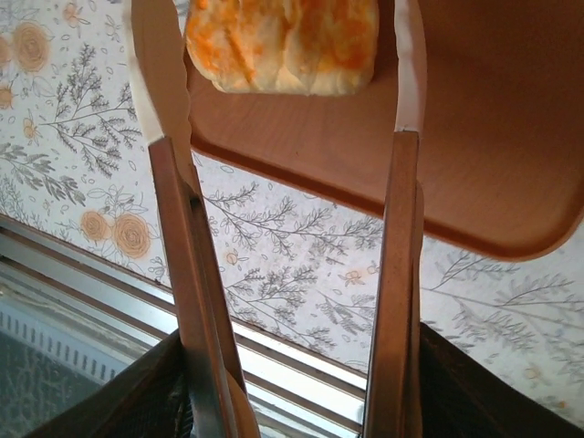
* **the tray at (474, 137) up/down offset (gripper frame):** 2 centimetres up
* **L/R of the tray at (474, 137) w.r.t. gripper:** right
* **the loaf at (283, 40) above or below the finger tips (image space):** above
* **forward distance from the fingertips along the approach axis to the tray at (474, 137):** 14 centimetres
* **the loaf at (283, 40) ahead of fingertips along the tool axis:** 14 centimetres
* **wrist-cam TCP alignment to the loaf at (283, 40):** 1 centimetre left; 7 centimetres up
